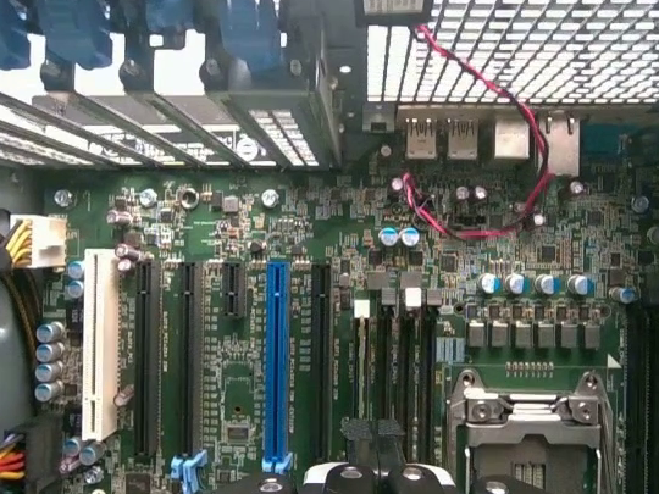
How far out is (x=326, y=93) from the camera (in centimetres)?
13.9

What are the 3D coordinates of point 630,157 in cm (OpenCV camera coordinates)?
(13.9, -4.1, 21.6)

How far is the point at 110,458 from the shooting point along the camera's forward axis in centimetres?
23.1

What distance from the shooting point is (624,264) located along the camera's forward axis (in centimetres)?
21.5

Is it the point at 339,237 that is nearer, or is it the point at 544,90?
the point at 544,90

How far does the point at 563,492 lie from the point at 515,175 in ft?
0.483

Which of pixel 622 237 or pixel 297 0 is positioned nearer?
pixel 297 0

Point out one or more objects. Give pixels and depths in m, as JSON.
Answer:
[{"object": "processor socket", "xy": [532, 421], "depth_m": 0.210}]

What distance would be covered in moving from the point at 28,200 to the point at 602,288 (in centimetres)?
27.3

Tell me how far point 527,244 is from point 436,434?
98mm

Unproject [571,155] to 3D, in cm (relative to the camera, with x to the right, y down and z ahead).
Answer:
(9.8, -3.7, 19.0)

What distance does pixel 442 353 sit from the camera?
22.0 centimetres

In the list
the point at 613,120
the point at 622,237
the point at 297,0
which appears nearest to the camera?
the point at 297,0

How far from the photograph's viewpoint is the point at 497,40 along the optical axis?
13.1cm

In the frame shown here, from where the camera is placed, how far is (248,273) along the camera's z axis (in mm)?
228

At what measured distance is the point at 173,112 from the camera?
14.0 cm

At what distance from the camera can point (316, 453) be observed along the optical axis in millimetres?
219

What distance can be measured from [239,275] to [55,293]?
9.3cm
